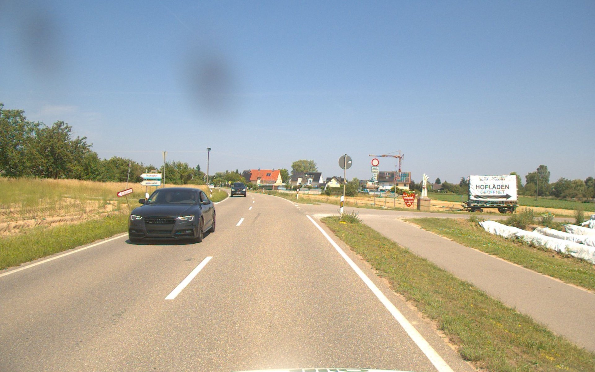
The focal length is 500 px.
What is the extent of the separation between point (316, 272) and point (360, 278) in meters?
0.88

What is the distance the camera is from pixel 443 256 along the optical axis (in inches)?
508

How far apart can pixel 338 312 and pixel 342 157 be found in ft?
53.0

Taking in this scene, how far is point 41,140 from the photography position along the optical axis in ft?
202

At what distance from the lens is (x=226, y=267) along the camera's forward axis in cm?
930

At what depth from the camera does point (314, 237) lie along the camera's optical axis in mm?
14742

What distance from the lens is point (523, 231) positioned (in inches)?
812

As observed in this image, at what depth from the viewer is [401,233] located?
18.7 metres

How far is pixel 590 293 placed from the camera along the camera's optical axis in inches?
357

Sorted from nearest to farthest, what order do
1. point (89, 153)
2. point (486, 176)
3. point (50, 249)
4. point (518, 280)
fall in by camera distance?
point (518, 280), point (50, 249), point (486, 176), point (89, 153)

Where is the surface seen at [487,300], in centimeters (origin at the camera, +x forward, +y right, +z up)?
(733, 272, -163)

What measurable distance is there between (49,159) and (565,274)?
200 feet

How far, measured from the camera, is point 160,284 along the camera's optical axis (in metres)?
7.61

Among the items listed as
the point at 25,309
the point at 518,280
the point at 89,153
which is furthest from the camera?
the point at 89,153

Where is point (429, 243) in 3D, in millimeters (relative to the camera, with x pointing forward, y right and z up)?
(15941, 4067, -1837)

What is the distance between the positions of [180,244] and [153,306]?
21.2ft

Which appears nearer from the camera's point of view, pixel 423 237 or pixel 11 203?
pixel 423 237

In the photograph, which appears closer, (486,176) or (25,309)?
(25,309)

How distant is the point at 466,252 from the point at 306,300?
8714 millimetres

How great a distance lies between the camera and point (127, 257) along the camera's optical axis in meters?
10.3

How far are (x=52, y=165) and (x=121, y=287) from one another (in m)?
58.1

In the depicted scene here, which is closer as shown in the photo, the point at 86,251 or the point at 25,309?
the point at 25,309

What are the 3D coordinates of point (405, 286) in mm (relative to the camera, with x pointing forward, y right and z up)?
(7485, 1541, -1480)
